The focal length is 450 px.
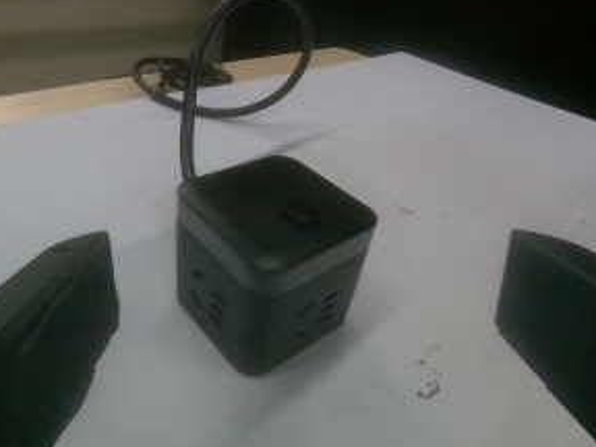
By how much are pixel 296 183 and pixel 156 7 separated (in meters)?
1.54

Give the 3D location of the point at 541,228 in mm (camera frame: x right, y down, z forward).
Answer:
(154, 3, 299)

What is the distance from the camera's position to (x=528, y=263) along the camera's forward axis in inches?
3.57

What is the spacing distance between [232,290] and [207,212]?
29mm

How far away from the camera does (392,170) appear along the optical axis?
329mm

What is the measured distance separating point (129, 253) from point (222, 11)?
0.458 ft

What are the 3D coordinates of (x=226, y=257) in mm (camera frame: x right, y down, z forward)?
(-24, 12, 151)

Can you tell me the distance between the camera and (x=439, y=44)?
2.518 ft

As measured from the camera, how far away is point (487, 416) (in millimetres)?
178

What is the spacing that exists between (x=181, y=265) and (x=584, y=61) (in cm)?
63.6

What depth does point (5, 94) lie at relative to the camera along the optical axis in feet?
4.13

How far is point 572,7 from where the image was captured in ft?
1.98

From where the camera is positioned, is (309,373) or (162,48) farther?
(162,48)

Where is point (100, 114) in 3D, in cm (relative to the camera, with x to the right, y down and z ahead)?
(-14.9, -8.2, 32.7)

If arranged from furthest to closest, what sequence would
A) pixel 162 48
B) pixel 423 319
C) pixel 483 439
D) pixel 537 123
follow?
pixel 162 48
pixel 537 123
pixel 423 319
pixel 483 439

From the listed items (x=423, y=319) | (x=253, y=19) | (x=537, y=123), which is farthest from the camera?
(x=253, y=19)

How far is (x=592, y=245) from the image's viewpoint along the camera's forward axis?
292 millimetres

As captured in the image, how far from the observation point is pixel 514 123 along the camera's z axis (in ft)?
1.46

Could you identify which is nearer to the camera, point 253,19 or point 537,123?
point 537,123

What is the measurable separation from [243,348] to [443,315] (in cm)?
10.5

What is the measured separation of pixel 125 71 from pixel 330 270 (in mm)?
1556

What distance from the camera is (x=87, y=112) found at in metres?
0.33

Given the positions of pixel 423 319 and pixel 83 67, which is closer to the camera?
pixel 423 319
